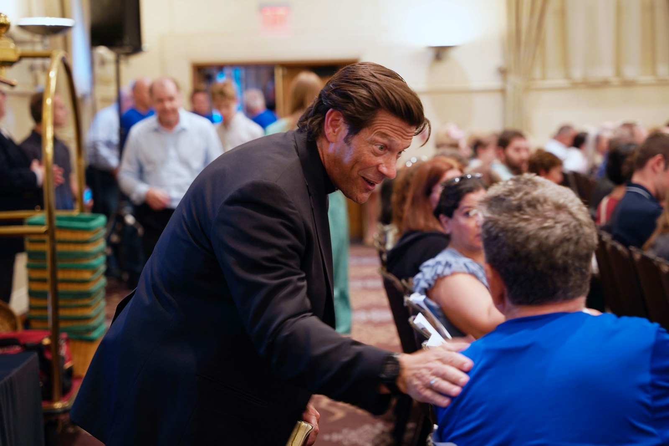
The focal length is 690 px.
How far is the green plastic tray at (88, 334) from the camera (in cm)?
335.2
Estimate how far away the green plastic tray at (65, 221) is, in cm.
333.8
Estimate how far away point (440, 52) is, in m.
9.219
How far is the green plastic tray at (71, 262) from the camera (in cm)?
326.8
